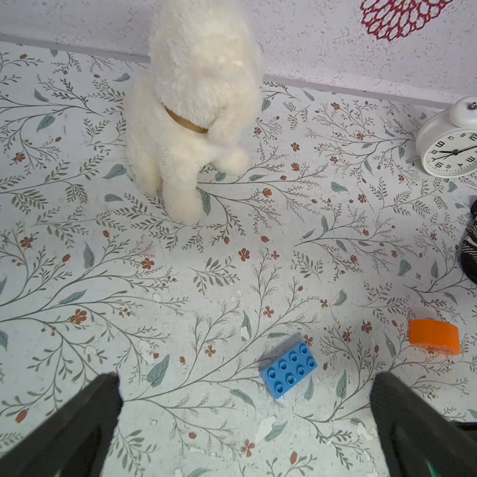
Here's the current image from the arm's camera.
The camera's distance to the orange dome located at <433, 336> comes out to 14.4 inches.
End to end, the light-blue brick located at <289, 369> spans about 2.6 inches.
